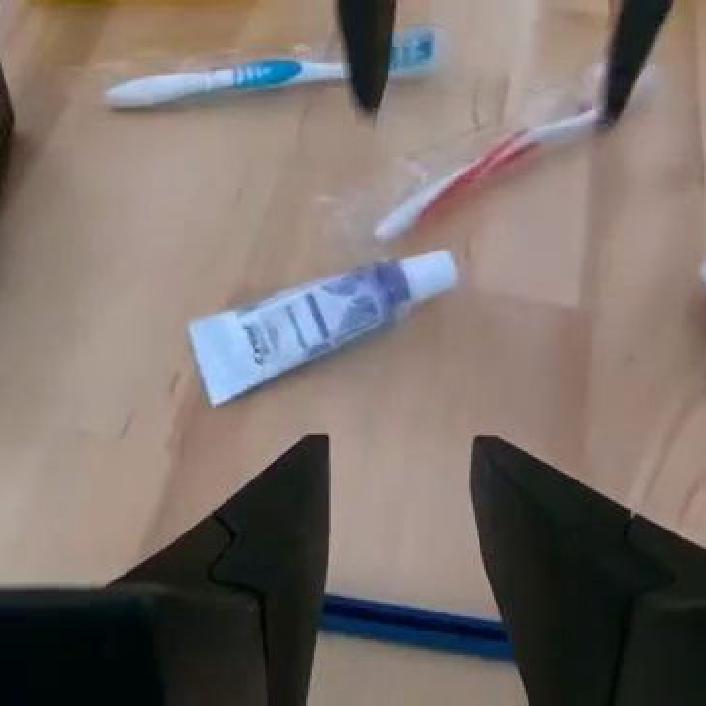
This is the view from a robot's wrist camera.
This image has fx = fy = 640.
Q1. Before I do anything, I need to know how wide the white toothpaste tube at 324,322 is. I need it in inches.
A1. 1.0

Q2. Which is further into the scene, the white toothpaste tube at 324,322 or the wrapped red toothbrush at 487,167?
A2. wrapped red toothbrush

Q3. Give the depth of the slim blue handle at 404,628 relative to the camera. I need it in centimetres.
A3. 18.8

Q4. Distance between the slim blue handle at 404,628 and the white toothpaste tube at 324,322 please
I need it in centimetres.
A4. 10.4

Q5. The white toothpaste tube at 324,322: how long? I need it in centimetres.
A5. 10.0

